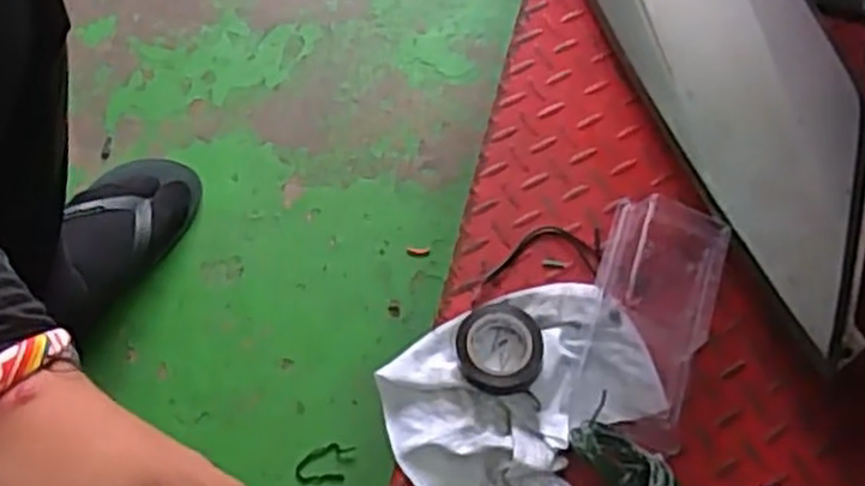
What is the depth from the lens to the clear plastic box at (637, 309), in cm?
60.2
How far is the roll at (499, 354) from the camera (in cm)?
58.8
